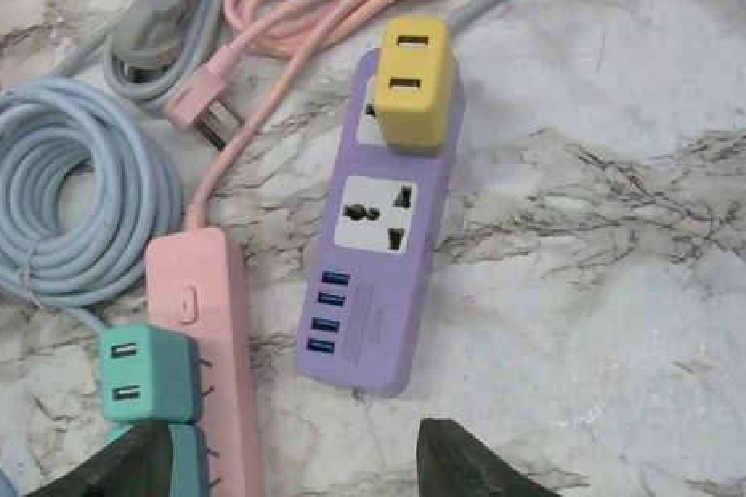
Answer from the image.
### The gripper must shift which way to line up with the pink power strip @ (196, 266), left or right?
Left.

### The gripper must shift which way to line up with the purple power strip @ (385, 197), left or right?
Right.

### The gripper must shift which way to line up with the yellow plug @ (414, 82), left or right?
Right.

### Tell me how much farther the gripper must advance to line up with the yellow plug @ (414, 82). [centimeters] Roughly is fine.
17 centimeters.

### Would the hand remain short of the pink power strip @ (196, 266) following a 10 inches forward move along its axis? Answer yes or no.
No.

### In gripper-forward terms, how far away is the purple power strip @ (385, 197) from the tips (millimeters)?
171 millimeters.

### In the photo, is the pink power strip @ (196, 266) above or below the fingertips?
Above.

